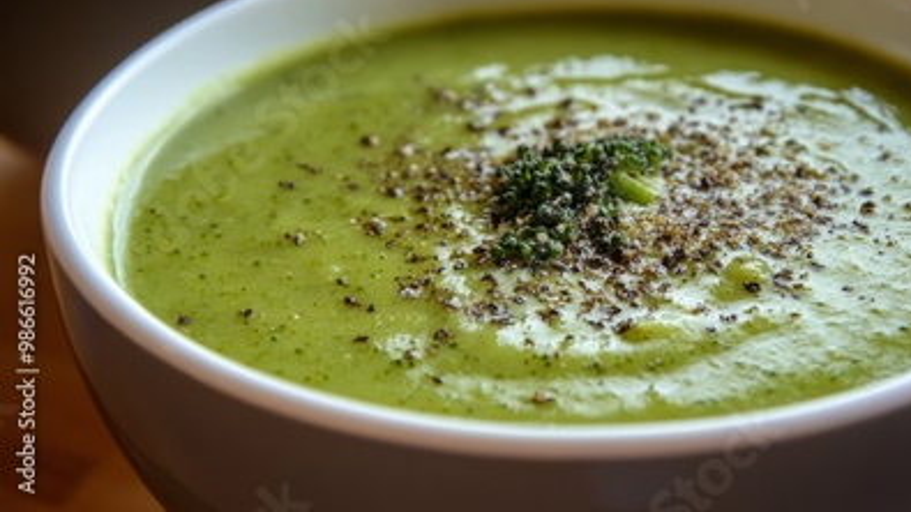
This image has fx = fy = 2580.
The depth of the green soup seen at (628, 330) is 35.2 cm.
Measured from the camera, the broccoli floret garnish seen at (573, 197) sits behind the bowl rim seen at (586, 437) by 7.1 cm.
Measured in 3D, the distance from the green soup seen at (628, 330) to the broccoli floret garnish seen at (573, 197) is 3.5 cm.
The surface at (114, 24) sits 43.4 cm from the camera.
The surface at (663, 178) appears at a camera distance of 39.2 cm.
